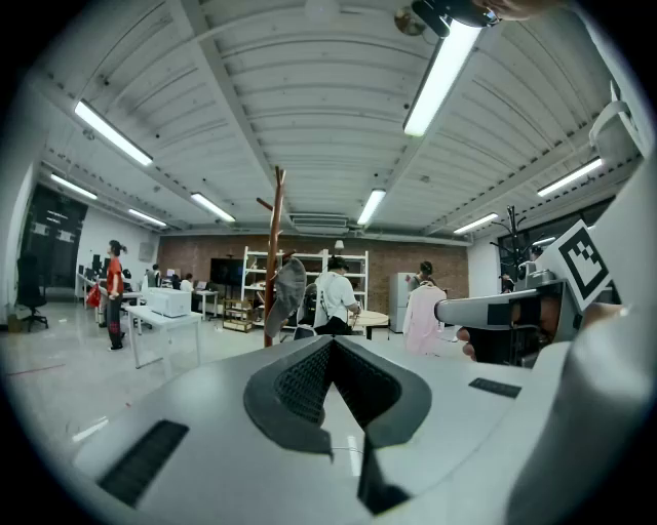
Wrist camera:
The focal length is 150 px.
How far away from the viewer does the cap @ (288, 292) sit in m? 0.47
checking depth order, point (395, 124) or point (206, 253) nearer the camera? point (395, 124)
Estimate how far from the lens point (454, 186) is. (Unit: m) 2.06
